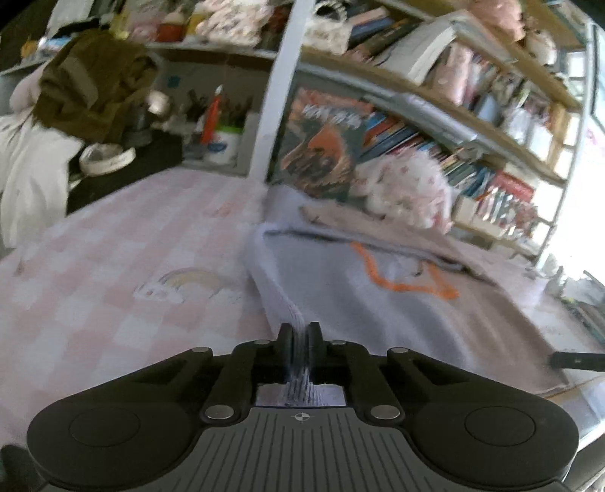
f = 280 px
Where along the depth axis is the pink checked table located at 113,265, counting from the camera, in cm?
Answer: 20.8 centimeters
How far does the camera sit from the spot at pixel 294,102, in cm?
Answer: 54.9 centimeters
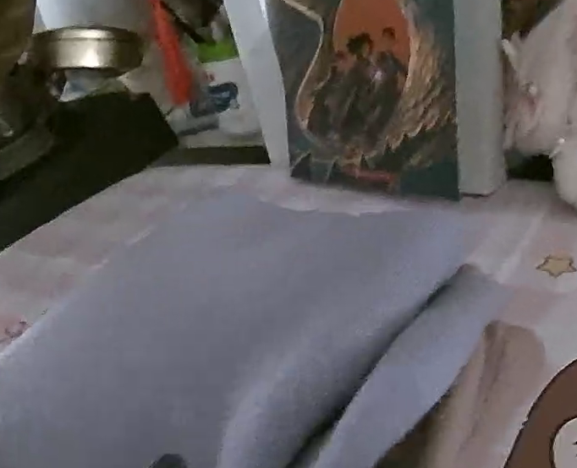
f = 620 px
Where along the depth axis is the upright book located at 369,37, counting from the camera, in cm?
Answer: 40.2 centimeters
How far does the camera sit from the spot at pixel 509,207, in cm?
Answer: 36.8 centimeters
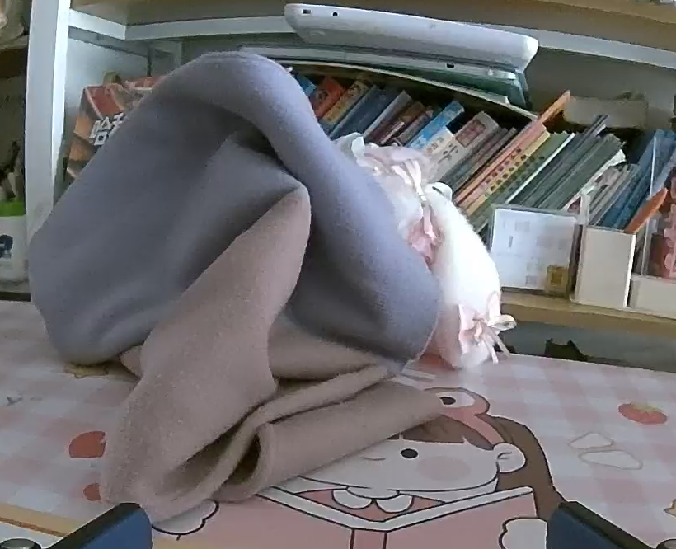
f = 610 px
Where along the depth axis is the white-pink plush toy located at 453,258, counting from the camera, in cm?
Answer: 45.9 centimeters
How far does the camera sit from the spot at pixel 21,234, in cm?
Answer: 68.3 centimeters
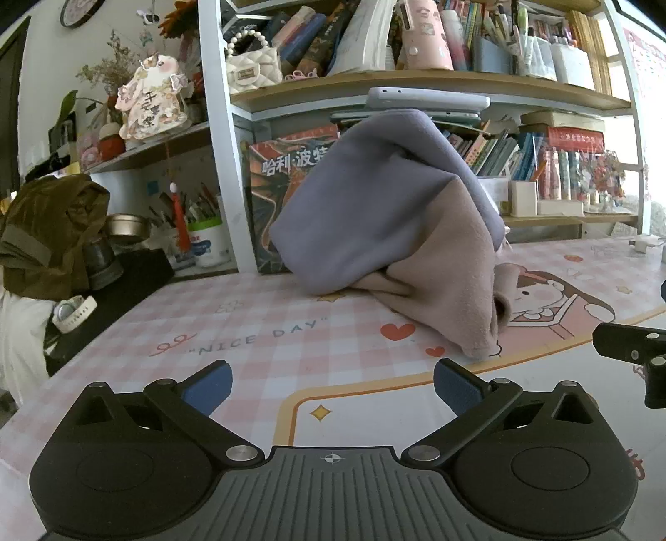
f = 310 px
Where along the depth axis is the worktop located at 257,357, counting from the camera, in cm?
Answer: 28.7 centimeters
How far does the camera sit from the garment located at 386,224, in cm?
Answer: 37.7 centimeters
